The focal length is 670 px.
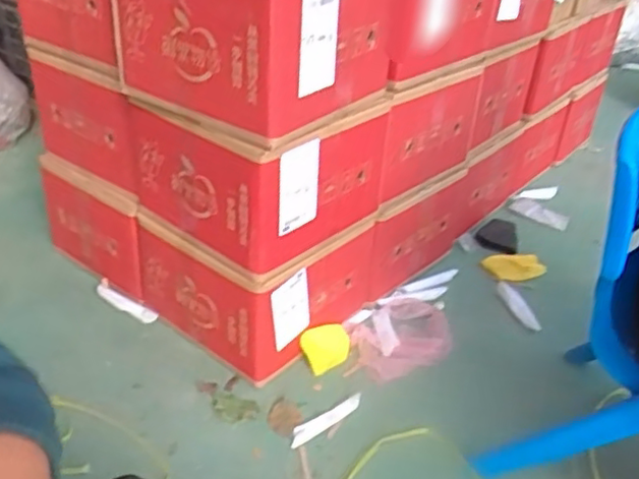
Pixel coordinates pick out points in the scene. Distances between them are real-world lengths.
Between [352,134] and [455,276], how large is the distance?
0.531 meters

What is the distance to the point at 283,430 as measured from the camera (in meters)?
1.038

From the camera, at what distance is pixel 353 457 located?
0.999m

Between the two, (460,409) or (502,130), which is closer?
(460,409)

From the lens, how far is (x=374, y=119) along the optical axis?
1045 millimetres

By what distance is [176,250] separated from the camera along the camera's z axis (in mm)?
1084

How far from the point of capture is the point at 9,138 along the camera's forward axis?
5.819 ft

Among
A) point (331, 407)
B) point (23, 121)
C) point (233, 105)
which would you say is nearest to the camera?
point (233, 105)

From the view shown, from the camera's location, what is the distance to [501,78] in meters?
1.369

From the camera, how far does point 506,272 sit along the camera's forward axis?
1442 mm

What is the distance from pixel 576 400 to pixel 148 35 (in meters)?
0.864

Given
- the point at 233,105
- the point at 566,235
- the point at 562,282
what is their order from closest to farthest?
the point at 233,105 → the point at 562,282 → the point at 566,235

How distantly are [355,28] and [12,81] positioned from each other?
1209 mm

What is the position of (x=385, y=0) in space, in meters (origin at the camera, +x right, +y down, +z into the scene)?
(0.092, -0.335, 0.941)

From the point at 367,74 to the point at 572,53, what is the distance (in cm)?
89.2

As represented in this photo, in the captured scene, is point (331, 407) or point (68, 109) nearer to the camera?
point (331, 407)

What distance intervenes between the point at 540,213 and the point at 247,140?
99.3cm

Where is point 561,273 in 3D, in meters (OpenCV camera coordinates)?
(0.522, 0.073, 1.461)

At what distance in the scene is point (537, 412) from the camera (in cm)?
105.4

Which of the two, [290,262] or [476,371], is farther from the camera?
[476,371]

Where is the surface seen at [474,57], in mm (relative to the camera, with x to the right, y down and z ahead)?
(282, -331, 1223)

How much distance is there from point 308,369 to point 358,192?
0.311 metres

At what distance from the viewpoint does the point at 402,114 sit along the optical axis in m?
1.108
